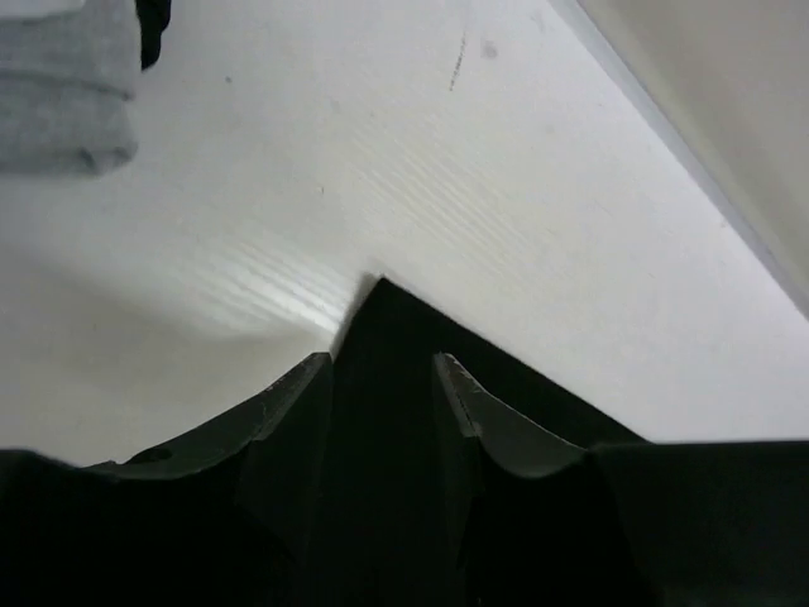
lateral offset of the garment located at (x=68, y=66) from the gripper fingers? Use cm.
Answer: 6.4 cm to the left.
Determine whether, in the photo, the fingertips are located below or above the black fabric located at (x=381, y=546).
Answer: Above.
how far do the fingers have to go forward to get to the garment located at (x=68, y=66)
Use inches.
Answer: 0.9 in.
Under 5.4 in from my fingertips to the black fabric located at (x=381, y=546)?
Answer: Yes.
